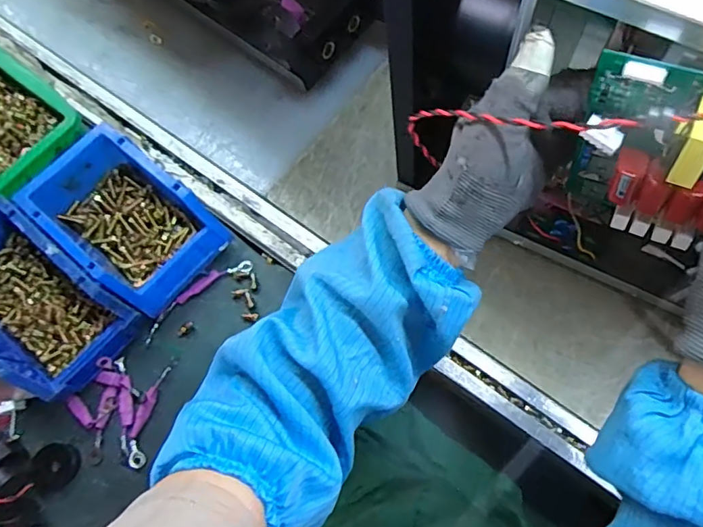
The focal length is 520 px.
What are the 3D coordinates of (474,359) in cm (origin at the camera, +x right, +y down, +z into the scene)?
(12.3, 9.5, 50.8)

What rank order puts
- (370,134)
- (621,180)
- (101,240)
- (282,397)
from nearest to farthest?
1. (621,180)
2. (282,397)
3. (101,240)
4. (370,134)

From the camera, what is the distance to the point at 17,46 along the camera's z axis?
0.69 metres

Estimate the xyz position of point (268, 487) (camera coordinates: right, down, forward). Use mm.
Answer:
(-46, 129, 308)

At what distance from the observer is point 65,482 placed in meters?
0.49

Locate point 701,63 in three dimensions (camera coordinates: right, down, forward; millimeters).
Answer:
(173, -99, 240)

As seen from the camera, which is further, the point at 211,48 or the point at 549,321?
the point at 211,48

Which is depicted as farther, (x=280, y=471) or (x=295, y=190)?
(x=295, y=190)

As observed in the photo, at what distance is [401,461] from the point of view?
1.913 ft

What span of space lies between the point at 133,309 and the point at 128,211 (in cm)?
10.9

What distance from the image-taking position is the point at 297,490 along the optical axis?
1.037ft

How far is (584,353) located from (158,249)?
0.43 metres

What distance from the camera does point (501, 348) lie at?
0.51 meters

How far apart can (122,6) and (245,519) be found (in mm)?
642

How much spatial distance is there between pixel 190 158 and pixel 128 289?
196 mm

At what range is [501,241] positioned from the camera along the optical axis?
535 mm

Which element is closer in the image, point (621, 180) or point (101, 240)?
point (621, 180)

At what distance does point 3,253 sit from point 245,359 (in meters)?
0.33

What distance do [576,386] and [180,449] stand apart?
36.0 cm

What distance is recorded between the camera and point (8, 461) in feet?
1.57

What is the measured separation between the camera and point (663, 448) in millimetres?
259

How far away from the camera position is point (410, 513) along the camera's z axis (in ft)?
1.67

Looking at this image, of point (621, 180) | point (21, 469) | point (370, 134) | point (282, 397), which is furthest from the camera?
point (370, 134)
